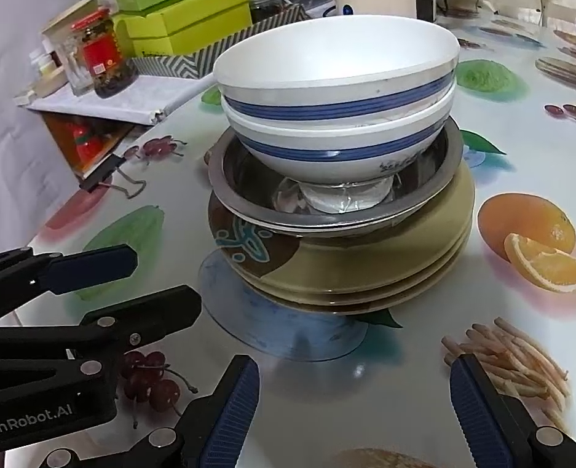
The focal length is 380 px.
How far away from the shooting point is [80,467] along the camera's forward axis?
0.068 m

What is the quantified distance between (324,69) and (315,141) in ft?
0.258

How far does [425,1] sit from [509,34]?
0.482ft

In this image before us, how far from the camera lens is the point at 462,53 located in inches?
15.28

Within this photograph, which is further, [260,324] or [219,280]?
[219,280]

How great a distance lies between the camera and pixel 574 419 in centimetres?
11.9

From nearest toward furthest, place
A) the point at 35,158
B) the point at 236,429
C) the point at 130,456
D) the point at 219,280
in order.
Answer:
the point at 130,456 < the point at 236,429 < the point at 219,280 < the point at 35,158

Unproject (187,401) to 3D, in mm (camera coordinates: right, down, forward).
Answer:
(-54, 83, 174)

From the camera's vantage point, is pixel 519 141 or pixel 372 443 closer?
pixel 372 443

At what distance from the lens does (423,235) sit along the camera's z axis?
17.2cm

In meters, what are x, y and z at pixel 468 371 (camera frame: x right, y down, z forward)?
(0.051, 0.039, 0.094)

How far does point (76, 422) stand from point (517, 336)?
0.626 ft

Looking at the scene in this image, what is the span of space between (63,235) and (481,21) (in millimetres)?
637

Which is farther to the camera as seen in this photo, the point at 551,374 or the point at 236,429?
the point at 551,374

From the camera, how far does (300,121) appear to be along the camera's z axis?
134mm

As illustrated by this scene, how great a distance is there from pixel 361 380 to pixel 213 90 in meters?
0.366

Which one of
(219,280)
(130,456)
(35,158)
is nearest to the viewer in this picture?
(130,456)

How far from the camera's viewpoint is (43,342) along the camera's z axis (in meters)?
0.108

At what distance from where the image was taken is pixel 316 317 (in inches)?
7.53

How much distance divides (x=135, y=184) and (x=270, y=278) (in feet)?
0.688

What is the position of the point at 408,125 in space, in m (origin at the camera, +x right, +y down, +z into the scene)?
(0.044, -0.042, 0.135)

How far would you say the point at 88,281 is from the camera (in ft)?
0.619

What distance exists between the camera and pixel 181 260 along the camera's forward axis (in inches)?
9.56
